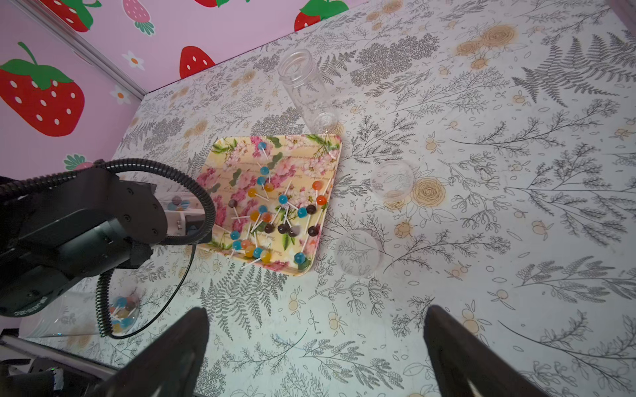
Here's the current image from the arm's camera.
Tell me whether the hand should shift up or down, as the wrist camera sees it, to point at the jar at (301, 79). up
Are you pointing at the flowered tray at (301, 160) closely enough that the miss is under 2 centimeters? (Y/N) N
How far from the camera would you say the lid at (392, 177) is? [cm] Number only. 31.3
Where does the jar at (301, 79) sit laterally compared with the fingertips? [cm] left: 2.0
For alignment with the lid at (392, 177), what lateral step should the arm take? [cm] right: 10.7
depth of the flowered tray at (301, 160)
[cm] Number only. 38.6
